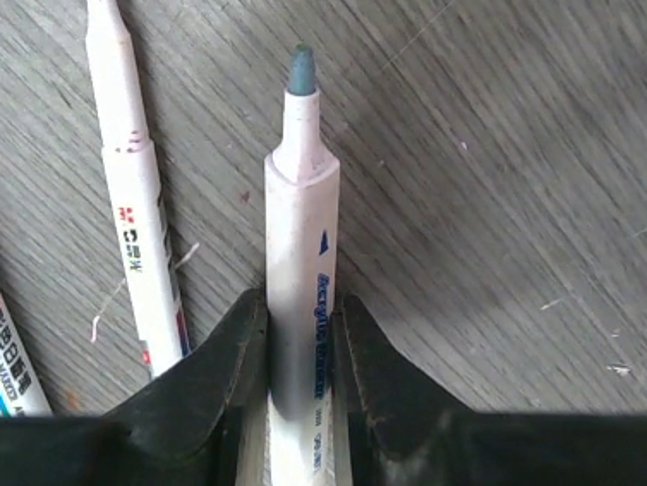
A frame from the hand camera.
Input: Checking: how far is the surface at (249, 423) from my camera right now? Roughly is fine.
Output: About 100mm.
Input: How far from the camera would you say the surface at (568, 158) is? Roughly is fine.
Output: About 133mm.
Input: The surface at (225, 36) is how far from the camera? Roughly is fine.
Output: About 123mm.
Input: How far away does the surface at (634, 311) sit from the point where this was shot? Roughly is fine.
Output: About 150mm.
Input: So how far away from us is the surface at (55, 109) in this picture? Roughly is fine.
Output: About 130mm.
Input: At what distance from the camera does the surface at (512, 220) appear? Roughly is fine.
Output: About 140mm.
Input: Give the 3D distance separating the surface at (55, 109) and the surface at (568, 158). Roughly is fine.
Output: About 101mm.
